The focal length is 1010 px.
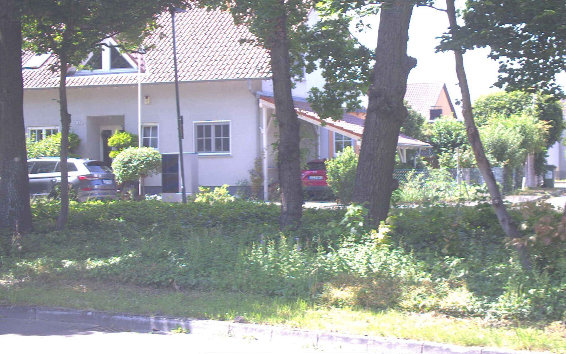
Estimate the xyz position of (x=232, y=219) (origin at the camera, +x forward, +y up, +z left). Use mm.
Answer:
(19147, -867, 921)

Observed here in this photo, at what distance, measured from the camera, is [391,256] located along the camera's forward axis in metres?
11.8

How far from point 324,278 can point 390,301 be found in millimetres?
921

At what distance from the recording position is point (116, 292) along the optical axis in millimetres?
11855

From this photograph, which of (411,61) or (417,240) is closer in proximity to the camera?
(417,240)

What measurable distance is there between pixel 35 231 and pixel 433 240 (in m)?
7.21

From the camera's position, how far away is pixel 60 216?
20785 millimetres

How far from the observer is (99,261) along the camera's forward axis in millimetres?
14239

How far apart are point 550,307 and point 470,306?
0.72 m

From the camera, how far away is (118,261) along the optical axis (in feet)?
45.3

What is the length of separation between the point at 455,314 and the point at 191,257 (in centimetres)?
494

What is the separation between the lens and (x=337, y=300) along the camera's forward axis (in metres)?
10.1

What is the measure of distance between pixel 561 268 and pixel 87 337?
15.2 ft

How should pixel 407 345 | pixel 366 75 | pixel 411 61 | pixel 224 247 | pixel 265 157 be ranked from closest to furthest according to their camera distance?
pixel 407 345, pixel 224 247, pixel 411 61, pixel 366 75, pixel 265 157

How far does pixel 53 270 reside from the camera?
13.3 m

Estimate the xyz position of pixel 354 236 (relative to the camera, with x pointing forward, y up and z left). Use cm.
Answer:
(1318, -82, -96)

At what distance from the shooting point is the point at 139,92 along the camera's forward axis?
36.8 meters

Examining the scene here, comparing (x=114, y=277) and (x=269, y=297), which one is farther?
(x=114, y=277)

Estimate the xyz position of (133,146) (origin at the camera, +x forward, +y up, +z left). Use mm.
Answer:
(36089, 952, 5269)

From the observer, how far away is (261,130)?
34980mm

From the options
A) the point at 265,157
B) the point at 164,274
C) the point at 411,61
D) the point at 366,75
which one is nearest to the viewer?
the point at 164,274

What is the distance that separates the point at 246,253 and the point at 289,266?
3.43 ft

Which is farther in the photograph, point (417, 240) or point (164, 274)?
point (417, 240)
